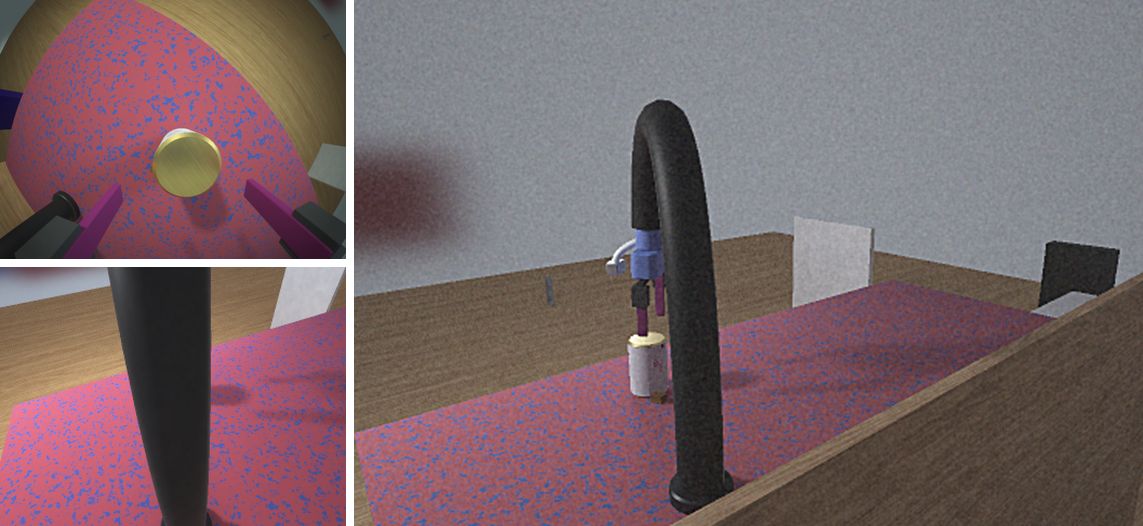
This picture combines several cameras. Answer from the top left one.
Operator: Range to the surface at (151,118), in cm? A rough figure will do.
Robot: Close to 24 cm.
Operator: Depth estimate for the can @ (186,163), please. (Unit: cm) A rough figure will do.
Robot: Looks like 13 cm.
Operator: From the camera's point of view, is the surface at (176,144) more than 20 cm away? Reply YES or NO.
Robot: NO
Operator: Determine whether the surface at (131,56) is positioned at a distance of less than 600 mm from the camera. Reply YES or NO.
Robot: YES
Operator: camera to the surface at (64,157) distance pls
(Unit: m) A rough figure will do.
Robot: The depth is 0.24 m.
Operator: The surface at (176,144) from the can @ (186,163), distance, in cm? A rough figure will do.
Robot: Estimated: 2 cm.
